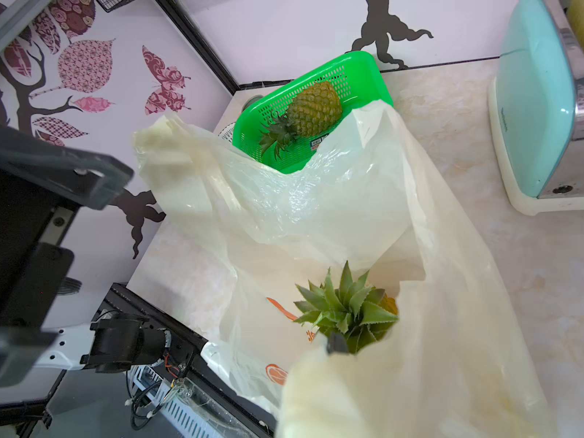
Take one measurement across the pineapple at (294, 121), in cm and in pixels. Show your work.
Actual size ≈ 22.3 cm
Edges: (260, 143), (337, 95)
Apparent size = √((337 - 260)² + (143 - 95)²) = 91 px
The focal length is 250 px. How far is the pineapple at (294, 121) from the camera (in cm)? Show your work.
Distance from the camera = focal length × actual size / apparent size = 250 × 22.3 / 91 = 61.3 cm
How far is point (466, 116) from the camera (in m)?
0.50
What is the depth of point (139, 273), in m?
0.69
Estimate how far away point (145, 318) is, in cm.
59.0
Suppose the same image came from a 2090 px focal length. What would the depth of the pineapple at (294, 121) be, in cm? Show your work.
Distance from the camera = focal length × actual size / apparent size = 2090 × 22.3 / 91 = 512.2 cm
